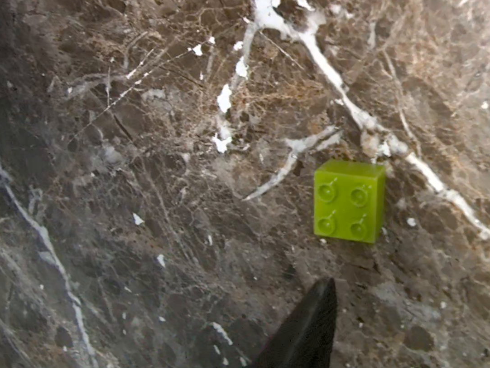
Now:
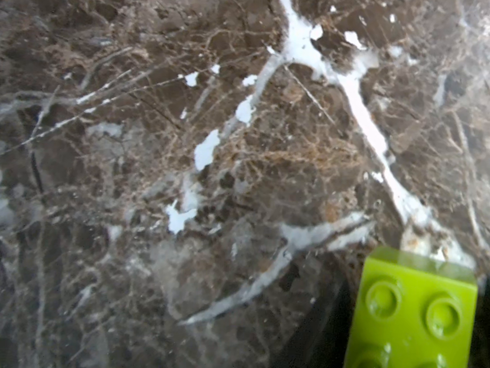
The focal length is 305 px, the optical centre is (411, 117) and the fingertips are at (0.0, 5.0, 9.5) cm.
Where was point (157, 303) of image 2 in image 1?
[226, 191]
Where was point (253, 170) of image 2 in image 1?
[258, 108]
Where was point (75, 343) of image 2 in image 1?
[188, 217]
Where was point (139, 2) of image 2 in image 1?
out of view
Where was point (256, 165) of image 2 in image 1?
[260, 105]
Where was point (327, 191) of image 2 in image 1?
[309, 115]
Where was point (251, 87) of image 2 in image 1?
[240, 50]
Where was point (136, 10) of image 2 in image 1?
[138, 0]
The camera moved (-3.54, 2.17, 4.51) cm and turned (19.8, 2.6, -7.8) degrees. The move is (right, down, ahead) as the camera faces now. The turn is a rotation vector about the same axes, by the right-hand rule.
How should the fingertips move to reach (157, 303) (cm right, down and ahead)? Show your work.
Match in image 1: (226, 191)
Lens distortion: small, but non-square pixels can throw off triangulation
Depth by eye ~ 10.7 cm
Right of the camera ~ -8.9 cm
Down from the camera ~ 6.1 cm
Offset = (right, down, depth) - fingertips = (-8.9, 6.1, 10.7) - (0.0, 5.0, 9.5) = (-8.9, 1.1, 1.2) cm
If I closed now, would that point be between the fingertips? no
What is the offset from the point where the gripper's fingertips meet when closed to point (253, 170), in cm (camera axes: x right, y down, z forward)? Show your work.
Match in image 1: (258, 108)
Lens distortion: small
Corrected for the turn = (258, 108) rotated by (-19.8, -2.6, 7.8) degrees = (229, 194)
Shift in x = 229 - 253 = -24 px
Pixels from centre = 229 - 411 = -182 px
Depth = (focal length * move right - pixels from centre * move ahead) / shift = (305 * (-3.54) - (-182) * 4.51) / (-24) = (-1079.7 - (-820.82)) / (-24) = -258.88 / (-24) = 10.8 cm
Right of the camera = (x - centre x) * depth / focal length = (253 - 411) * 10.8 / 305 = -5.6 cm
Down from the camera = (y - centre y) * depth / focal length = (170 - 117) * 10.8 / 305 = 1.9 cm
Offset = (right, down, depth) - fingertips = (-5.6, 1.9, 10.8) - (0.0, 5.0, 9.5) = (-5.6, -3.1, 1.3) cm
If I closed now, would that point be between the fingertips? no
